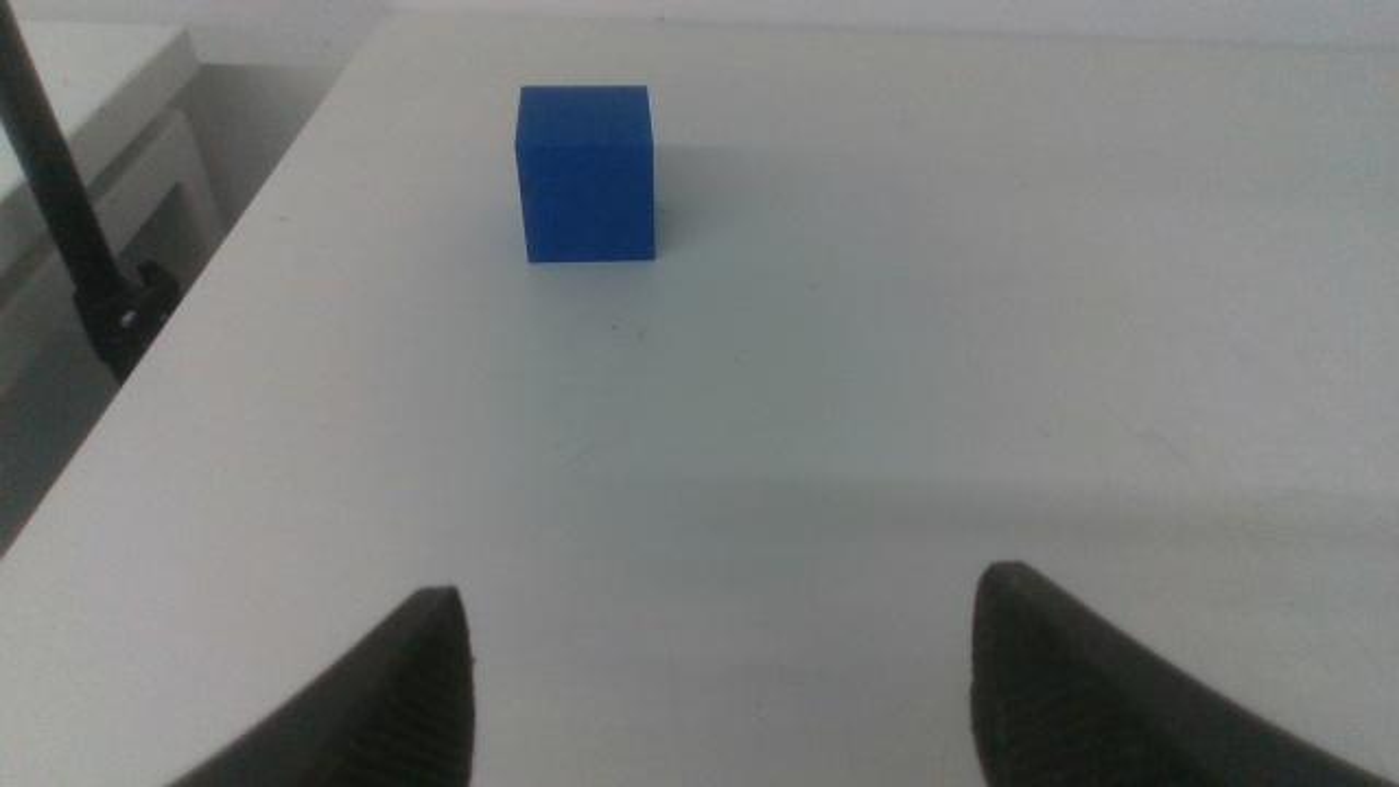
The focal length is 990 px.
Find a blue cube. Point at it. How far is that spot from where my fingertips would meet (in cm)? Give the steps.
Where the fingertips would meet: at (741, 636), depth ≈ 11.9 cm
Blue cube: at (586, 171), depth ≈ 36.8 cm
Forward = object depth − fingertip depth = 36.8 − 11.9 = 24.9 cm
Right of the fingertips ≈ -5.0 cm
Down from the fingertips ≈ -11.3 cm
Total distance = √(forward² + right² + down²) = √(24.9² + (-5.0)² + (-11.3)²) = 27.8 cm
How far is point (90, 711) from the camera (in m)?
0.239
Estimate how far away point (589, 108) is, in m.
0.384
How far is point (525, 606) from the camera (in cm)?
26.4
